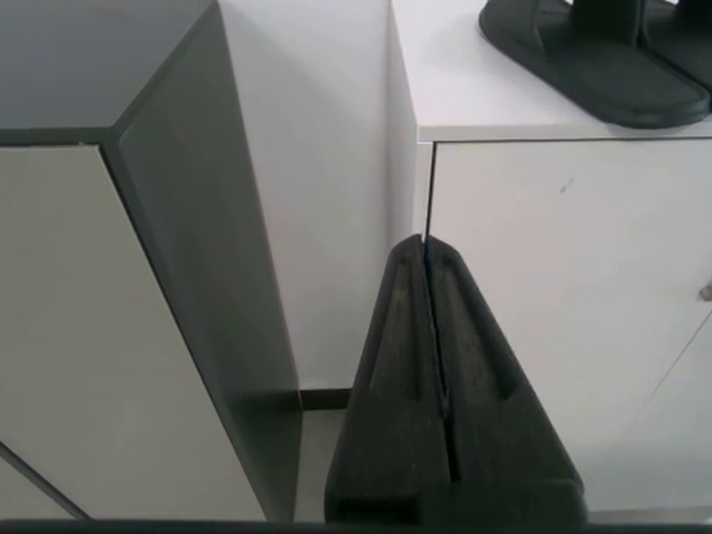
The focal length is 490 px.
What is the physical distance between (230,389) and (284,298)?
0.941 feet

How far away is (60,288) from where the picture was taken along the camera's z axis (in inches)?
13.22

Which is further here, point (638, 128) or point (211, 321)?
point (211, 321)

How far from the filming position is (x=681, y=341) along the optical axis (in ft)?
1.310

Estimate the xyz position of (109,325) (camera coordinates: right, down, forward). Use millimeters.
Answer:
(-181, 43, 364)

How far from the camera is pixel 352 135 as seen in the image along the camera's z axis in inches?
21.58

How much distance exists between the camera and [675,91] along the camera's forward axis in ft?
0.828

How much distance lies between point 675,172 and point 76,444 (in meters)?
0.578

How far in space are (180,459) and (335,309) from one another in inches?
12.42

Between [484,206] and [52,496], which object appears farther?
[52,496]

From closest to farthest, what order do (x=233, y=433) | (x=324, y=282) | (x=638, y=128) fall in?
(x=638, y=128) → (x=233, y=433) → (x=324, y=282)

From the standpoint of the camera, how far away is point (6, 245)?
0.309m

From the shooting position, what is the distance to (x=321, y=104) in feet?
1.720

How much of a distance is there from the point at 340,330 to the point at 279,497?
0.266m

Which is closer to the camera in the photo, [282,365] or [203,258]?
[203,258]

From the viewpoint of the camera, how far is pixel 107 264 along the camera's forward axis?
31.8 cm

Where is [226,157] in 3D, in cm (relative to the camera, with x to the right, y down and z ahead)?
(-12.5, -10.4, 47.6)

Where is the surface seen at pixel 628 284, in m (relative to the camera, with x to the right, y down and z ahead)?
(0.199, 0.013, 0.343)

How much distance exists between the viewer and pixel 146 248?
0.316 metres

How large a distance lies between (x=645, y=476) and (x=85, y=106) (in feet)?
2.453

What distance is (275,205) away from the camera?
625 mm

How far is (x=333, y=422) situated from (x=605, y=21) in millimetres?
806

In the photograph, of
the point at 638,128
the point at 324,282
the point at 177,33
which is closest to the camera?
the point at 638,128
